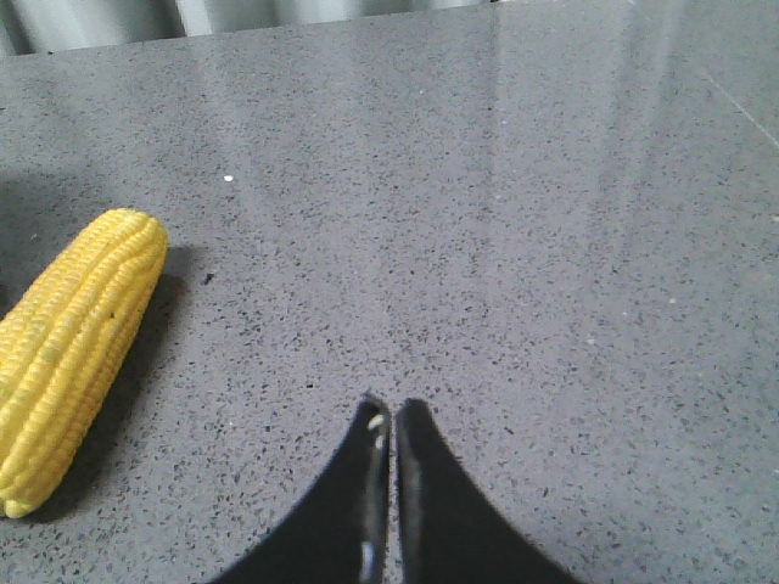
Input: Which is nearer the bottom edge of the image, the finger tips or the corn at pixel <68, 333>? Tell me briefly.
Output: The finger tips are nearer the bottom of the image than the corn at pixel <68, 333>.
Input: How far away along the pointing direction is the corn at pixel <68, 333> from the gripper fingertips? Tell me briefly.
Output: 12.4 centimeters forward.
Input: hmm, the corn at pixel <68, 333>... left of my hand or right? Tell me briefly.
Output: Left, no doubt.
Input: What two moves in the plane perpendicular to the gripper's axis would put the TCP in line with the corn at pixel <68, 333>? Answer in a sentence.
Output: Move the gripper 13.1 centimeters left and 3.5 centimeters down.
